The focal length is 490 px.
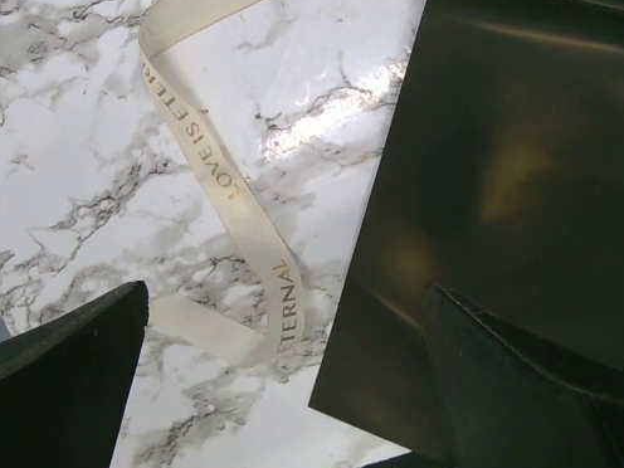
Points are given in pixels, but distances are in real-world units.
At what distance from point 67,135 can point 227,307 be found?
0.488 ft

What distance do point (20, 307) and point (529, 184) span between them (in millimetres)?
343

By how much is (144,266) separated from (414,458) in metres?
0.21

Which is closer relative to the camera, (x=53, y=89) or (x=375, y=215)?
(x=375, y=215)

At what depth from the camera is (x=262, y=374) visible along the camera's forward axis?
0.31 meters

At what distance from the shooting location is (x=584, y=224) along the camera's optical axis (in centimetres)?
24.7

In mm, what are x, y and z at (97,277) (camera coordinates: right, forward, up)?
(-143, 326, -29)

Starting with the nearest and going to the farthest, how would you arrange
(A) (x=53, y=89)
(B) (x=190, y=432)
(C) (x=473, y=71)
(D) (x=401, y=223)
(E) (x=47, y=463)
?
(E) (x=47, y=463) < (C) (x=473, y=71) < (D) (x=401, y=223) < (A) (x=53, y=89) < (B) (x=190, y=432)

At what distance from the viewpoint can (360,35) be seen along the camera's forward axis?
254mm

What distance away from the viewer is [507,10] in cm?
23.3

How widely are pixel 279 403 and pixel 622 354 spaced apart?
0.644 ft

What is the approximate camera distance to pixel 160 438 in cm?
34.5

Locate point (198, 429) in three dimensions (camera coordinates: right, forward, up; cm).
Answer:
(-7.8, 33.5, -13.4)

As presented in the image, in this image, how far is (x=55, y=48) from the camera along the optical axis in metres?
0.30

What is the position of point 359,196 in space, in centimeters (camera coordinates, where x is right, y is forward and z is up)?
(2.6, 27.3, 2.1)

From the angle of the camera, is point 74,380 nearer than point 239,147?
Yes

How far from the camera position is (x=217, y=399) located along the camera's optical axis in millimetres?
326

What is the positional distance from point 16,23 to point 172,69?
4.33 inches

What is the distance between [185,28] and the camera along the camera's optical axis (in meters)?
0.27

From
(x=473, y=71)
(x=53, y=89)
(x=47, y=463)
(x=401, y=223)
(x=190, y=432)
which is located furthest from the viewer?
(x=190, y=432)

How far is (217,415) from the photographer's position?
0.33m

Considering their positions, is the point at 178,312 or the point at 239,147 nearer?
the point at 239,147

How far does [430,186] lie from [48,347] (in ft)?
0.68
